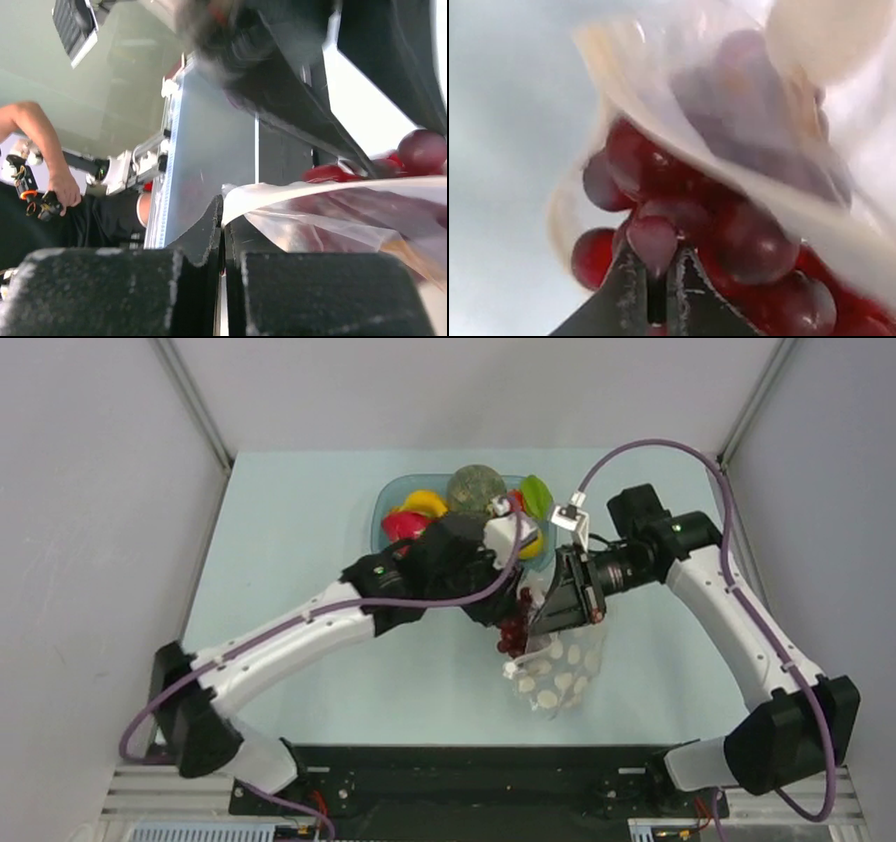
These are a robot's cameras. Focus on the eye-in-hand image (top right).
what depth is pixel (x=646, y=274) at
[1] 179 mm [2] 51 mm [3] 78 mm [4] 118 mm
4
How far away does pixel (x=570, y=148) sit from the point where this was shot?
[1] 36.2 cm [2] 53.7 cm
1
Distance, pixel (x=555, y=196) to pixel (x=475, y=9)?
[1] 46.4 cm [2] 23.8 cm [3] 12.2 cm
3
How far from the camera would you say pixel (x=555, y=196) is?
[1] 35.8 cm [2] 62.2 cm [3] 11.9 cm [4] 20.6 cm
1
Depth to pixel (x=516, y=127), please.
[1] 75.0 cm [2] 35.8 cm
2
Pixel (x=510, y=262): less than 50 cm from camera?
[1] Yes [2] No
1
